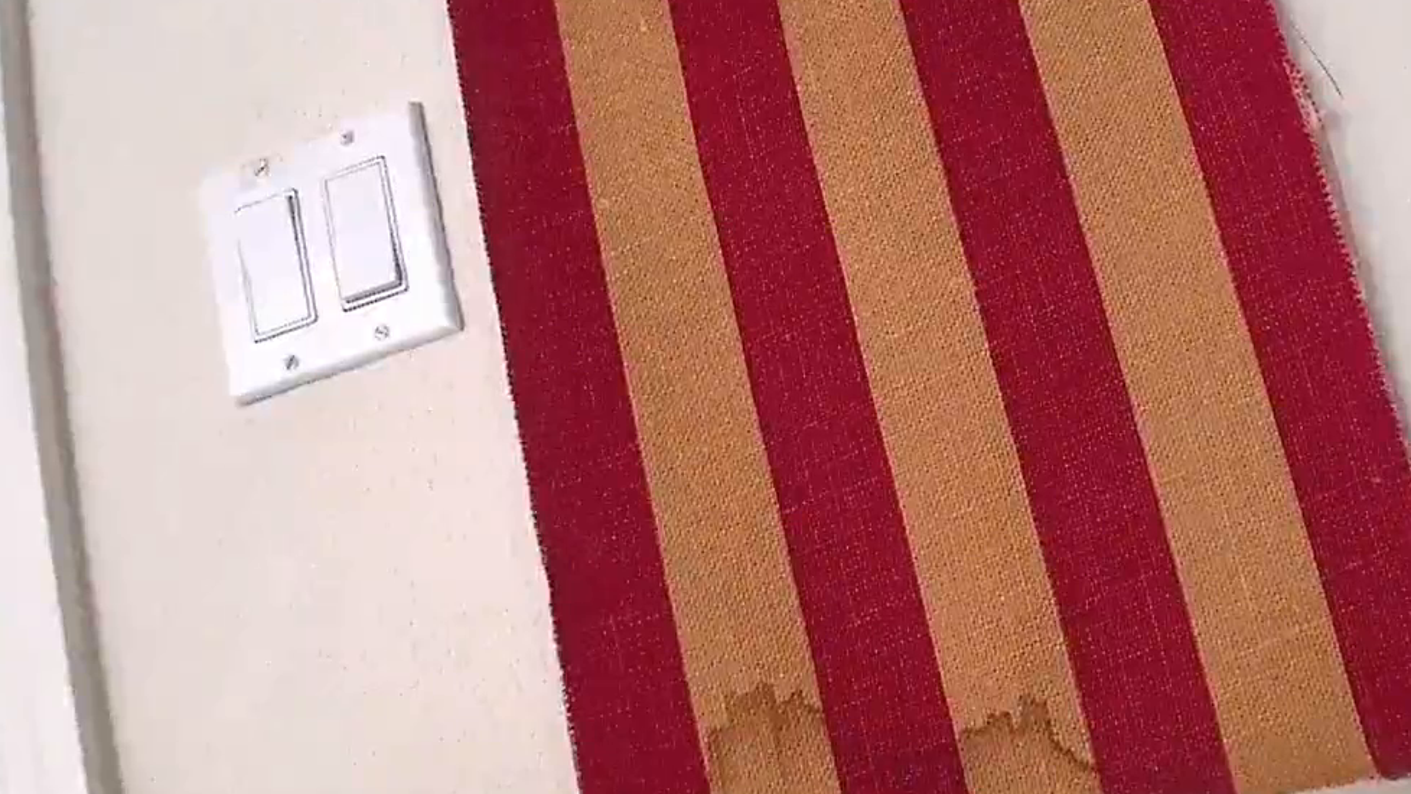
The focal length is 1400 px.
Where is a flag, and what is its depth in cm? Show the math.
Location: (964, 449)
Opposite edges: (486, 246), (1278, 29)
Size in the image = √((1278 − 486)² + (246 − 29)²) = 821 px
Actual size ≈ 34.1 cm
Depth = focal length × actual size / size in the image = 1400 × 34.1 / 821 = 58.1 cm
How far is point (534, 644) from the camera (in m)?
0.58
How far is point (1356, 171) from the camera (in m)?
0.55
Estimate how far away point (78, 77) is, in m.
0.67
